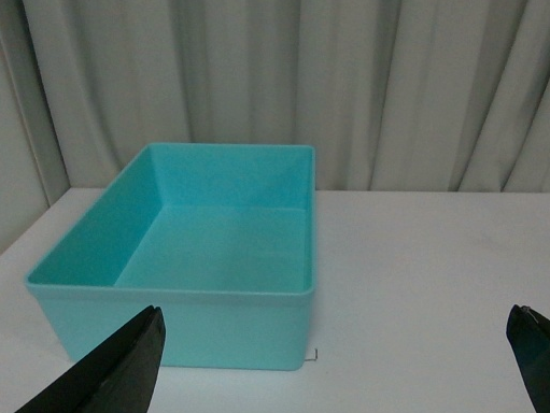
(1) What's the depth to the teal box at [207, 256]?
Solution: roughly 54.8 cm
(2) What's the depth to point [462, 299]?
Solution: roughly 48.5 cm
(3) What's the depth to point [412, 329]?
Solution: roughly 44.3 cm
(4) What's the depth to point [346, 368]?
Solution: roughly 40.0 cm
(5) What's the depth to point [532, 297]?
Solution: roughly 48.6 cm
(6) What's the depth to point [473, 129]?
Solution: roughly 62.1 cm
